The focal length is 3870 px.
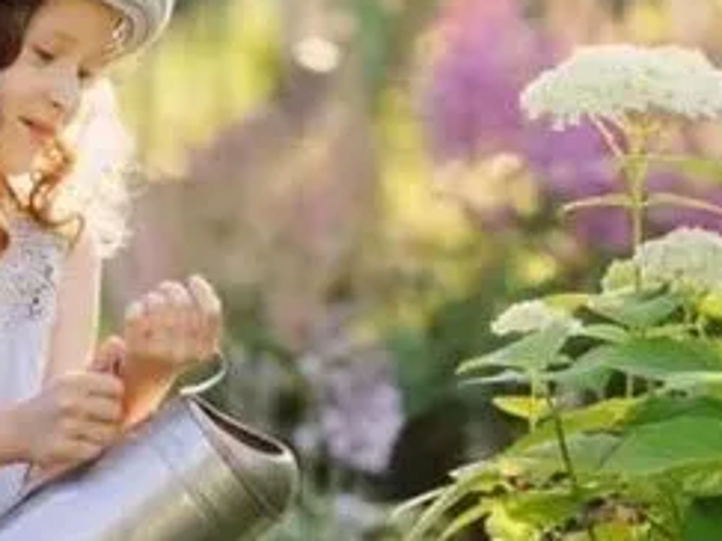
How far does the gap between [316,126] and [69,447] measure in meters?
4.27

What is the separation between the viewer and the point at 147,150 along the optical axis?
9044mm

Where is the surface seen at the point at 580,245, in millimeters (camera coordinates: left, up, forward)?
(-395, 45, 6959)

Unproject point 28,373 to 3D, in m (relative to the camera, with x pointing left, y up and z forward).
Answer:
(0.27, -0.08, 3.16)

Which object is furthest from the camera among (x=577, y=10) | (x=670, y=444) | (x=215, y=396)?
(x=577, y=10)

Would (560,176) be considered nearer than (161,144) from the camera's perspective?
Yes

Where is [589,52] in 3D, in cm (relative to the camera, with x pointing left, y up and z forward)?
(-17, 17, 295)

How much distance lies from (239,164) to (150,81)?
334 cm

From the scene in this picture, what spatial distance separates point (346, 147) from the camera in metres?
6.90

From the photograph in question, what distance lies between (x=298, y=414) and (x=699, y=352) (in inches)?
149

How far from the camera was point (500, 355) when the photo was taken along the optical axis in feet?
9.49

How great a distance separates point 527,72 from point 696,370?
4598mm

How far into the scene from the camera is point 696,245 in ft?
9.57

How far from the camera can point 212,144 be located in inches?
280

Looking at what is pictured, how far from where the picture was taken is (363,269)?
6.80 metres

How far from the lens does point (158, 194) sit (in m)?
6.79

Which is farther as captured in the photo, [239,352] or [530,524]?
[239,352]

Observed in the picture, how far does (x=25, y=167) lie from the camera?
3155mm

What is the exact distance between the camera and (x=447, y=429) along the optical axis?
21.6 feet

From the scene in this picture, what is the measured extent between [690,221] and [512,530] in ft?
12.4

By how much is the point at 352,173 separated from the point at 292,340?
47 centimetres

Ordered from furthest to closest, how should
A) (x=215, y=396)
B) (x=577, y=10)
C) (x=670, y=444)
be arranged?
(x=577, y=10) → (x=215, y=396) → (x=670, y=444)

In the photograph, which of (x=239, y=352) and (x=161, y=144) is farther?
(x=161, y=144)
